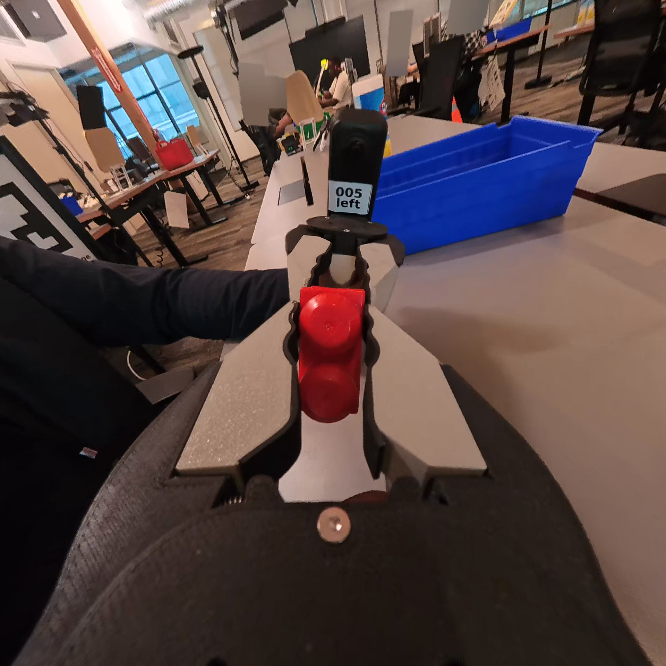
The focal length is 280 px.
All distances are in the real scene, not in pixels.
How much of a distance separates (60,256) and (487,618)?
0.52 metres

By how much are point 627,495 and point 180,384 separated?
0.63 m

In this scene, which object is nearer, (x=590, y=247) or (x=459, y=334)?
(x=459, y=334)

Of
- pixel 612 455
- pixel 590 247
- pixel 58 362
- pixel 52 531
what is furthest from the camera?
pixel 590 247

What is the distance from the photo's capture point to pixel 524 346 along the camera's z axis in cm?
26.8

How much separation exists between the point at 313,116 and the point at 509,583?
79.32 inches

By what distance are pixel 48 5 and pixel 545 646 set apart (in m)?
6.71

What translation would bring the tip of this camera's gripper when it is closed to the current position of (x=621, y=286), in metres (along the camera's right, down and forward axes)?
(0.298, -0.034, 0.136)

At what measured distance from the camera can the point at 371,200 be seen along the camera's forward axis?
0.26 meters

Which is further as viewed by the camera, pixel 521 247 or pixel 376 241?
pixel 521 247

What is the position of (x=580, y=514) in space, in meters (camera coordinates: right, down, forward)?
(0.152, 0.111, 0.171)

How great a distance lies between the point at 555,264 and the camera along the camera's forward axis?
13.35 inches

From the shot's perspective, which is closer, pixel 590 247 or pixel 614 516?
pixel 614 516

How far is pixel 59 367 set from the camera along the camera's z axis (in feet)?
1.04

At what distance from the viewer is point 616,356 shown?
23.6 centimetres

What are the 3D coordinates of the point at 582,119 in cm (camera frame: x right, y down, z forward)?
(224.9, -191.8, 251.5)

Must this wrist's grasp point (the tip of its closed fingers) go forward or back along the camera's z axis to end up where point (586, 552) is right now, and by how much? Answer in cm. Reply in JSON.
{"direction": "back", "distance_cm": 10.3}

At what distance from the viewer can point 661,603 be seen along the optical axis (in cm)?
13.9

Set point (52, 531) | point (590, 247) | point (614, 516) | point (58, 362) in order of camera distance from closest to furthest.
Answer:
point (614, 516), point (52, 531), point (58, 362), point (590, 247)

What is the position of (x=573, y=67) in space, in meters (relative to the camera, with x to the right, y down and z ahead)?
(3.600, -3.963, 4.176)

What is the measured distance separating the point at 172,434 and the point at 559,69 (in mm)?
6927

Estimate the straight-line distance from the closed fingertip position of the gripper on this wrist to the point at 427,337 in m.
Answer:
0.19

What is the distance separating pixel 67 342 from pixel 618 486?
536 mm

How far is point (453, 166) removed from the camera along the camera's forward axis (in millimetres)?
533

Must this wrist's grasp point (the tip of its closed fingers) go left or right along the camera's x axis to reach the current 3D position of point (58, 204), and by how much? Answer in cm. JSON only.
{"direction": "left", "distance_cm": 62.2}

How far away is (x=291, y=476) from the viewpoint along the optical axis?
240 millimetres

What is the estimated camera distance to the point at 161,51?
465.9 cm
